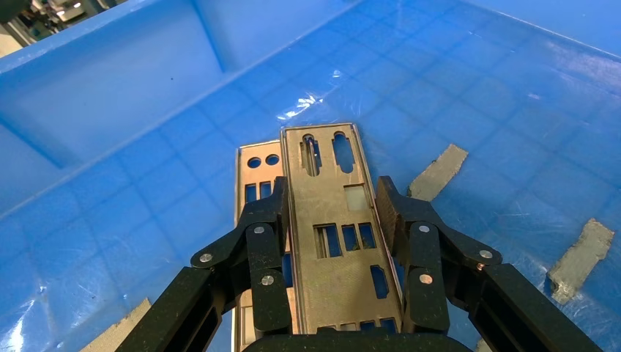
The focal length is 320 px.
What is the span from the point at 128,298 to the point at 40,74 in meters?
0.13

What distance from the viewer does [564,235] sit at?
0.16 meters

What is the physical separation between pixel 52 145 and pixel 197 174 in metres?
0.09

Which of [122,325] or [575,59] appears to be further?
[575,59]

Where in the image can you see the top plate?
(340,242)

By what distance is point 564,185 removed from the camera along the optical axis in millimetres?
172

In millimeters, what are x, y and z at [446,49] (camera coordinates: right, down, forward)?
(104, -100, 244)

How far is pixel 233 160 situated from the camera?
0.678ft

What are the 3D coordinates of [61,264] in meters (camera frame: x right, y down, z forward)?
(-0.144, 0.049, 0.182)

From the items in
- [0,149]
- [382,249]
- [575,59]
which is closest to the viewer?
[382,249]

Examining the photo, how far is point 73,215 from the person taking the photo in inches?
7.87

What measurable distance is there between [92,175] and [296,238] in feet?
0.51

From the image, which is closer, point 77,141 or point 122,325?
point 122,325

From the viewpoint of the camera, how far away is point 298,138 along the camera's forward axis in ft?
0.65

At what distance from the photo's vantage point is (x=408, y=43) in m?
0.25

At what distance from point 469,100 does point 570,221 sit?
9.5cm

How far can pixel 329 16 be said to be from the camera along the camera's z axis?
0.27m

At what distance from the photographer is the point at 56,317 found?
16.6cm
